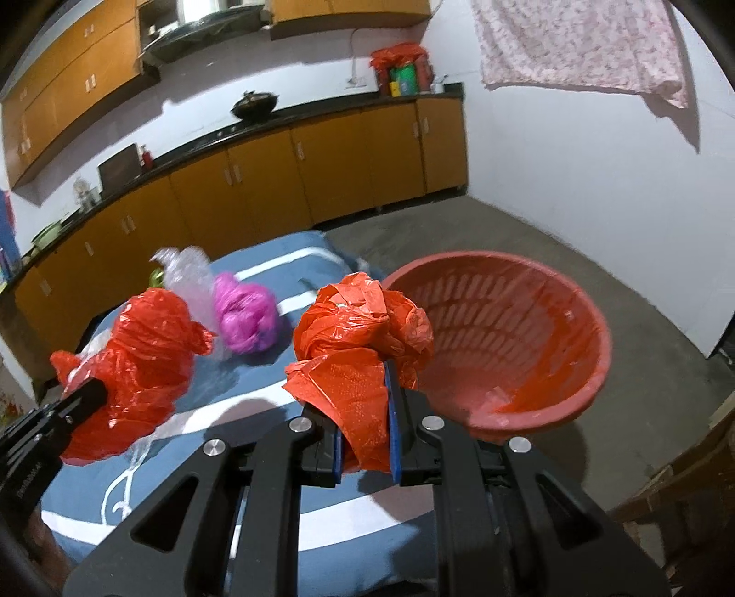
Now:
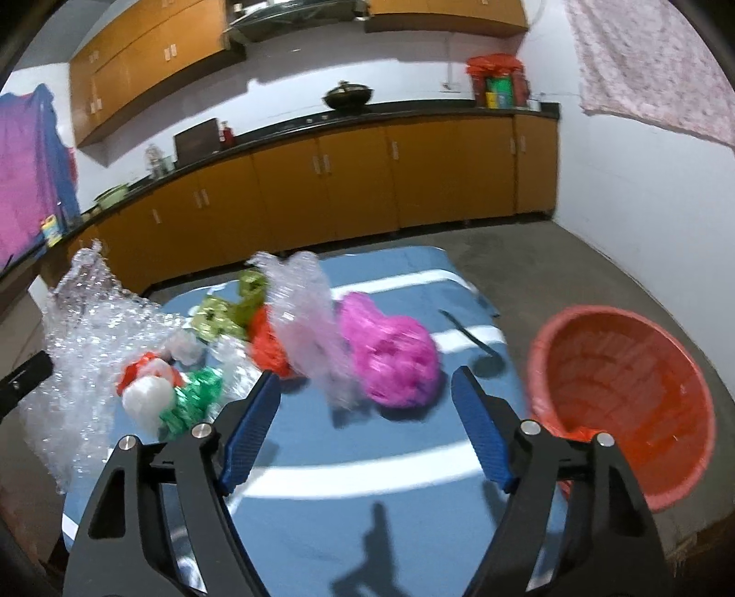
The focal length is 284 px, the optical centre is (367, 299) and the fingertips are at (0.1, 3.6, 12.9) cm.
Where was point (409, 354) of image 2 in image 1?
[251, 309]
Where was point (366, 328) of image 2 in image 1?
[224, 296]
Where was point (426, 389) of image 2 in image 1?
[266, 336]
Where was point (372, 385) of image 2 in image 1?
[226, 337]
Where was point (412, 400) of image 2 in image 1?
[254, 344]
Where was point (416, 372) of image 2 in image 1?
[257, 322]
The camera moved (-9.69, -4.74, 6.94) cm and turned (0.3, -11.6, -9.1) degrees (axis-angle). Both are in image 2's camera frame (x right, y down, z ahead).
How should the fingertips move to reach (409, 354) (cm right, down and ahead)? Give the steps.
Match in image 1: (251, 309)
Lens distortion: too large to triangulate
Depth ≈ 22.1 cm
Right of the camera = (x - centre x) × depth / focal length = (409 - 367) × 22.1 / 284 = 3.3 cm
Down from the camera = (y - centre y) × depth / focal length = (354 - 299) × 22.1 / 284 = 4.3 cm
From the fingertips = (right, down, depth) - fingertips = (3.3, 4.3, 22.1) - (0.1, 3.6, 12.9) = (3.2, 0.7, 9.2) cm
Is that point where the fingertips would close? no
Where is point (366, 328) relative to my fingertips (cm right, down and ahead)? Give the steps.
Match in image 1: (224, 296)
Lens distortion: too large to triangulate
Depth ≈ 24.9 cm
Right of the camera = (x - centre x) × depth / focal length = (366 - 367) × 24.9 / 284 = -0.1 cm
Down from the camera = (y - centre y) × depth / focal length = (328 - 299) × 24.9 / 284 = 2.5 cm
From the fingertips = (right, down, depth) - fingertips = (-0.1, 2.5, 24.9) - (0.1, 3.6, 12.9) = (-0.2, -1.1, 12.0) cm
Is that point where the fingertips would close? no
